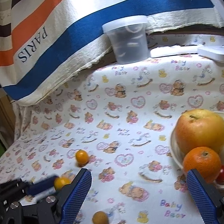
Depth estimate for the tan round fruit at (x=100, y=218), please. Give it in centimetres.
14.6 centimetres.
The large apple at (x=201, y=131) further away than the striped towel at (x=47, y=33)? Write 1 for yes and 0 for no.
0
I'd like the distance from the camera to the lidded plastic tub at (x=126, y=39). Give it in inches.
11.1 inches.
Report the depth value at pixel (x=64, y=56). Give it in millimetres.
310 millimetres.
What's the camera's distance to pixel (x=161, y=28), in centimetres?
27.7 centimetres.
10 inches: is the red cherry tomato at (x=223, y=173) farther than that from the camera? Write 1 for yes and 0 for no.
0
